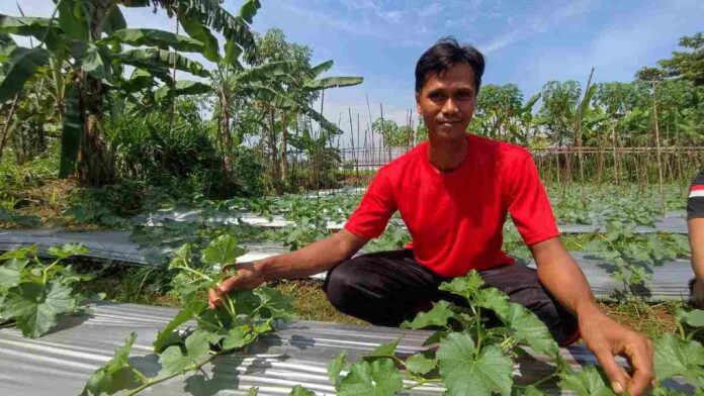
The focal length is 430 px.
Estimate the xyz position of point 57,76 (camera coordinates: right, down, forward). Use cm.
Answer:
(-342, -141, 502)

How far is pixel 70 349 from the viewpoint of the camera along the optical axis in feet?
4.10

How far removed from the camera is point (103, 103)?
5.54 metres

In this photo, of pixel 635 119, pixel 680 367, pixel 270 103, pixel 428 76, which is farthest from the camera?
pixel 635 119

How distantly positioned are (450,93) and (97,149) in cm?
511

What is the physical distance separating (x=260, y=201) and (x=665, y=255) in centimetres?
378

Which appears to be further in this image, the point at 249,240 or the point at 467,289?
the point at 249,240

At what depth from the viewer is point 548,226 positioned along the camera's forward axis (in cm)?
137

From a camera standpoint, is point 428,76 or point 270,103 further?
point 270,103

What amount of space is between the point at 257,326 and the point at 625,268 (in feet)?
7.22

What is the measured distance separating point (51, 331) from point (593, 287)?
2528mm

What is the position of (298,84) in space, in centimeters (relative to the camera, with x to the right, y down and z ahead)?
(-109, -234, 890)

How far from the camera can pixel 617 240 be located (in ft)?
9.39

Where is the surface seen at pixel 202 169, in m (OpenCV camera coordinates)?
(-2.62, -0.51, 7.59)

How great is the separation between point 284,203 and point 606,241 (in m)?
3.40

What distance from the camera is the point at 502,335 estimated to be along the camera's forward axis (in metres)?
1.08

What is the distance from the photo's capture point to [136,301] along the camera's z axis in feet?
8.38

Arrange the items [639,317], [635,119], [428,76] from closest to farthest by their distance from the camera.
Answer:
1. [428,76]
2. [639,317]
3. [635,119]

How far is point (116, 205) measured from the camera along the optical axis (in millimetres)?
4969

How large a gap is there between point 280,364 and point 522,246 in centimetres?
207

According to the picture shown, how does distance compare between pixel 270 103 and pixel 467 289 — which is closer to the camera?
pixel 467 289

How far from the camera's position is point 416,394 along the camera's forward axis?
980 mm

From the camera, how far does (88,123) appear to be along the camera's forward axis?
513 cm
